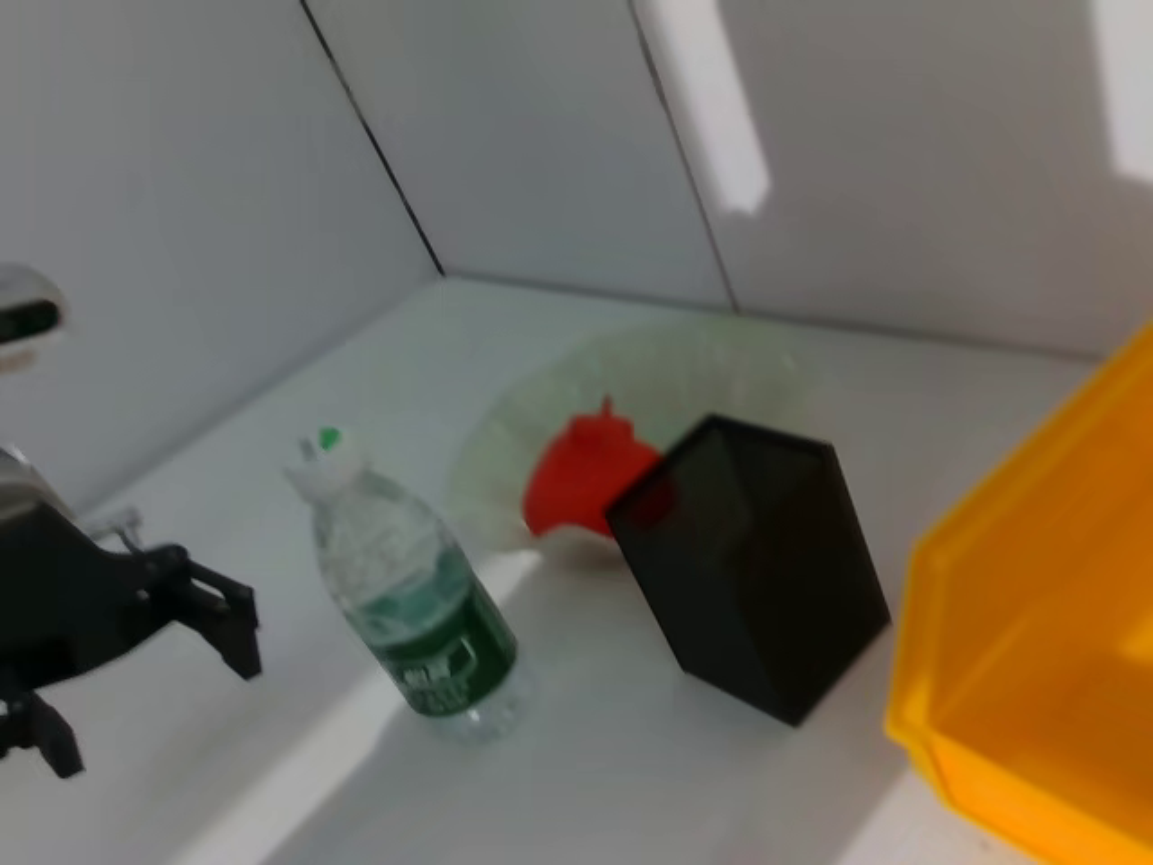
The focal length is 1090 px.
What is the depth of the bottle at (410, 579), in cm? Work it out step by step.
Actual size ~ 5.8 cm
Edges: (349, 621), (460, 547)
Size in the image = sqrt((460 - 349)**2 + (621 - 547)**2) = 133 px
Distance = focal length * actual size / size in the image = 1090 * 5.8 / 133 = 47.5 cm
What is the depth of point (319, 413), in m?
0.925
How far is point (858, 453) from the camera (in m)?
0.607
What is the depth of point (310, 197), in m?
1.004
